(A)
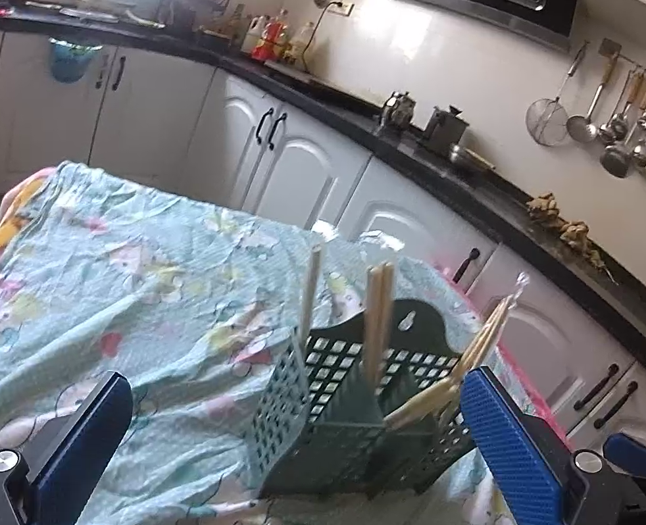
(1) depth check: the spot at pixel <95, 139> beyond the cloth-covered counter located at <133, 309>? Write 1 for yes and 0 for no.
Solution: 1
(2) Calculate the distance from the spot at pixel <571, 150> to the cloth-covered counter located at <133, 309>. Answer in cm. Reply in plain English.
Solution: The distance is about 132.0 cm.
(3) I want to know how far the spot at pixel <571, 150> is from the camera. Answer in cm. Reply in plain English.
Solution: About 111.6 cm.
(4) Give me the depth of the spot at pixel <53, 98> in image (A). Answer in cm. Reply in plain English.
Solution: I'd estimate 104.2 cm.
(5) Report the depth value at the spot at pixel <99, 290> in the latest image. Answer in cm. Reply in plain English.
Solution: About 37.3 cm.
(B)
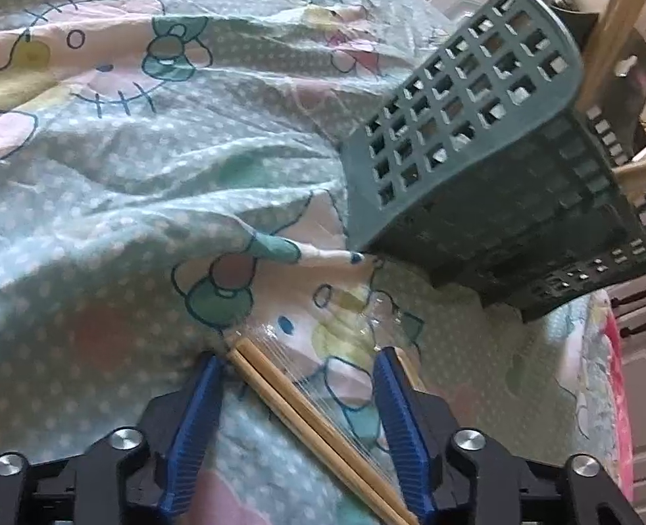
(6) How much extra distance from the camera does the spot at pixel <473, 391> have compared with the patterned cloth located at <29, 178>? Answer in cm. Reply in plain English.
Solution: The spot at pixel <473, 391> is farther by 9.2 cm.
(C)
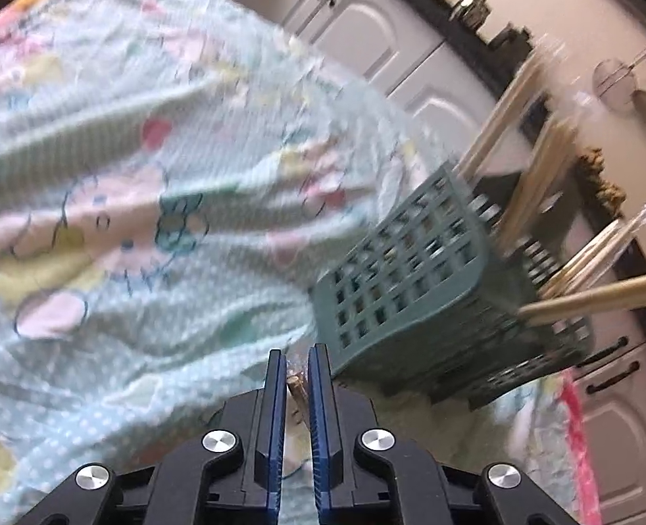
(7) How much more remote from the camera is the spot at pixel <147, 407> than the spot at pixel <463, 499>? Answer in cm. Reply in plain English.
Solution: I'd say 6.8 cm.
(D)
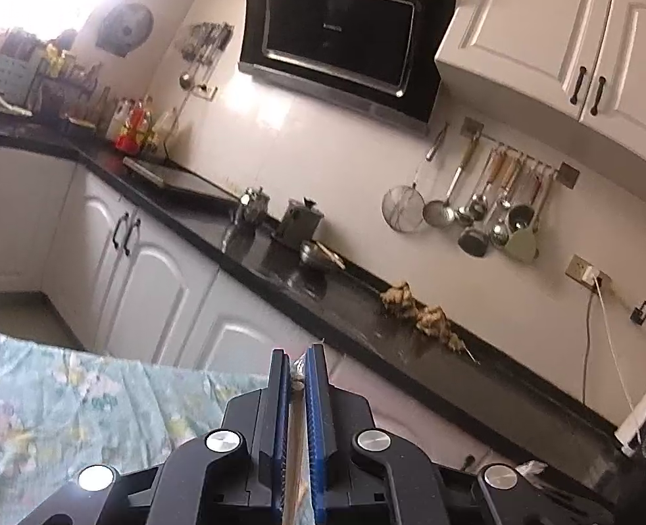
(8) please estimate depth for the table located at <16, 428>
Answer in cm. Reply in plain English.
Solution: About 37.8 cm.
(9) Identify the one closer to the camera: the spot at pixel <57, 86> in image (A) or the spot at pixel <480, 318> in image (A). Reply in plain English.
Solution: the spot at pixel <480, 318> in image (A)
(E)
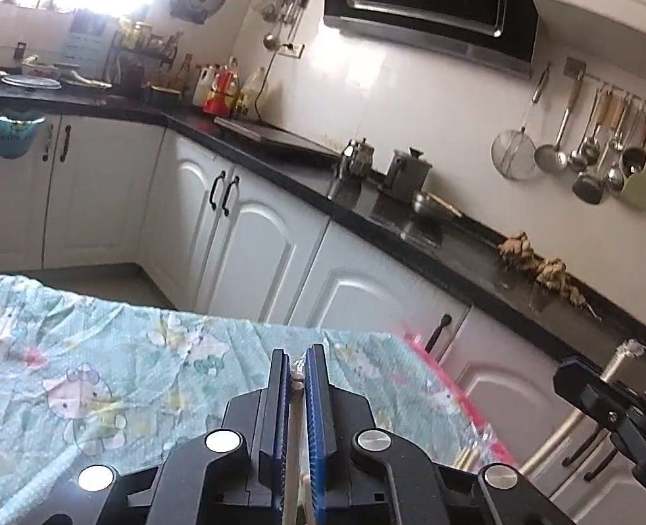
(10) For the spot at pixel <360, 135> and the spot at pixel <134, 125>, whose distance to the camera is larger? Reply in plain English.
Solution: The spot at pixel <360, 135> lies farther out.
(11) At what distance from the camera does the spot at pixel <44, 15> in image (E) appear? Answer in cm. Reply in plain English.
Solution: Somewhere near 117.0 cm.
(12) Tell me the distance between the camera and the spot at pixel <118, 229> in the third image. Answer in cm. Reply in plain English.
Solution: It's roughly 18.7 cm from the lens.
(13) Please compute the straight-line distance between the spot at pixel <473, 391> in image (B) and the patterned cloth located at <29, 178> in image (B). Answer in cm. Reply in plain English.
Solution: Close to 20.9 cm.
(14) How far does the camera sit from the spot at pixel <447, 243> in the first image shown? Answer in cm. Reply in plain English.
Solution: Roughly 87.6 cm.
